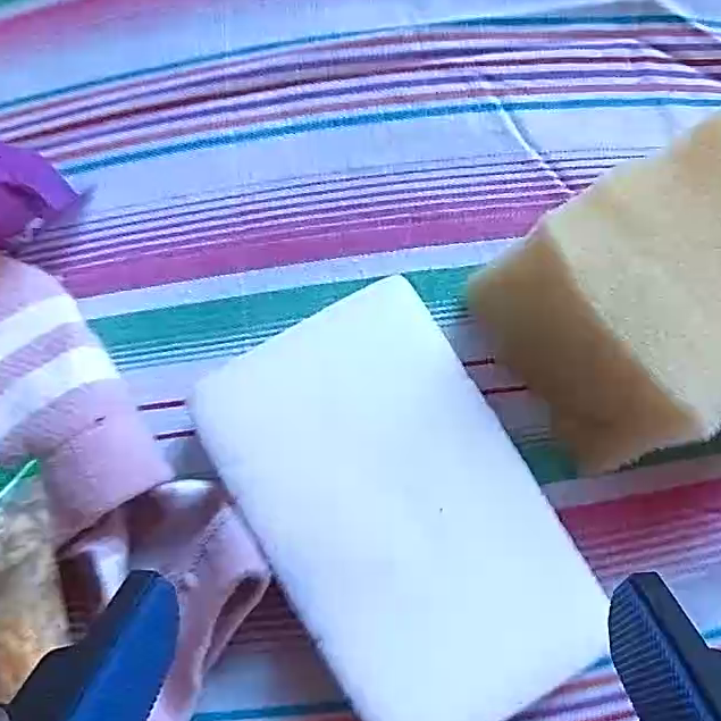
If the picture were mirrored top-to-bottom, would the white foam block at [410, 536] then sit nearer the top edge than the tan spongy block at [669, 290]?
Yes.
Cropping away the upper part of the picture bit by bit, which of the tan spongy block at [669, 290] or the white foam block at [410, 536] is the last to remain?
The white foam block.
Coming at the white foam block at [410, 536] from the side opposite the tan spongy block at [669, 290]: is that the left or right in the camera image?
Left.
